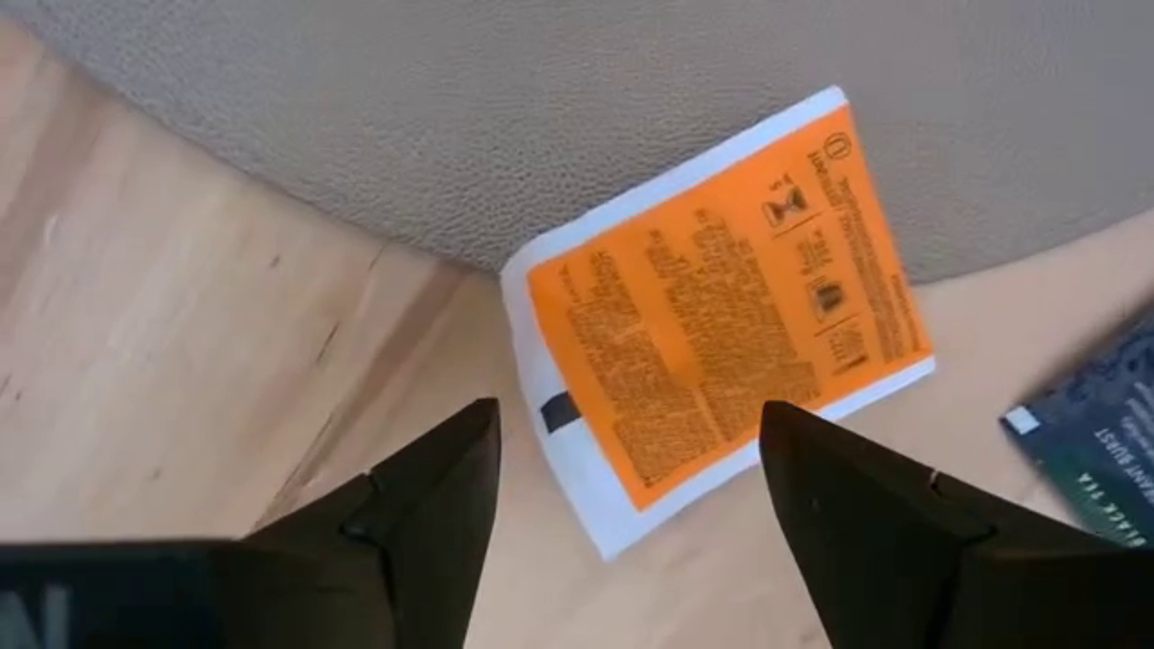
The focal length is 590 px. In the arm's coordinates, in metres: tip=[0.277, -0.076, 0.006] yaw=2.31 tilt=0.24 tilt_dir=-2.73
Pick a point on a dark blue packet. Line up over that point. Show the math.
Dark blue packet: pixel (1100, 449)
Where the gripper would land: (627, 415)
Gap right in the image: about 0.106 m
Gap up in the image: about -0.010 m
Image right, in the arm's axes = (cos(yaw), sin(yaw)) = (cos(2.31), sin(2.31)) = (-0.674, 0.739)
Image up, in the arm's axes = (-sin(yaw), cos(yaw)) = (-0.739, -0.674)
Move = gap right * image right + gap up * image up = 0.106 * (-0.674, 0.739) + (-0.010) * (-0.739, -0.674) = (-0.064, 0.085) m
New position = tip + move = (0.277, -0.076) + (-0.064, 0.085) = (0.213, 0.009) m
Distance to move = sqrt((-0.064)^2 + 0.085^2) = 0.106 m
Lined up to begin with (within 0.02 m)? 0.106 >= 0.02, so no
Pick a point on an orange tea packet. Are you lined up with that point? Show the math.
Orange tea packet: pixel (732, 316)
Where the gripper would land: (627, 415)
Gap right in the image: about 0.020 m
Gap up in the image: about 0.021 m
Image right, in the arm's axes = (cos(yaw), sin(yaw)) = (cos(2.31), sin(2.31)) = (-0.674, 0.739)
Image up, in the arm's axes = (-sin(yaw), cos(yaw)) = (-0.739, -0.674)
Move = gap right * image right + gap up * image up = 0.020 * (-0.674, 0.739) + 0.021 * (-0.739, -0.674) = (-0.029, 0.001) m
New position = tip + move = (0.277, -0.076) + (-0.029, 0.001) = (0.248, -0.075) m
Distance to move = sqrt((-0.029)^2 + 0.001^2) = 0.029 m
Lined up (within 0.02 m)? 0.029 >= 0.02, so no
